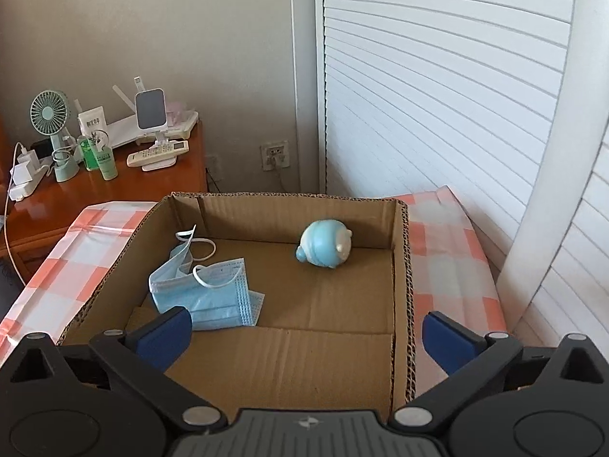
<question>How broad is the blue-white round toy @ 326,240, in millimeters?</question>
<answer>49 mm</answer>
<question>Tell me the distance from the viewpoint to the blue-white round toy @ 326,240. In millimeters, please.</question>
<answer>336 mm</answer>
<question>How far apart, point to point, are the blue-white round toy @ 326,240 and the cardboard box @ 332,339, in millimeters?</question>
<answer>92 mm</answer>
<question>Estimate depth: the blue face mask @ 214,293. In millimeters, please.</question>
<answer>295 mm</answer>
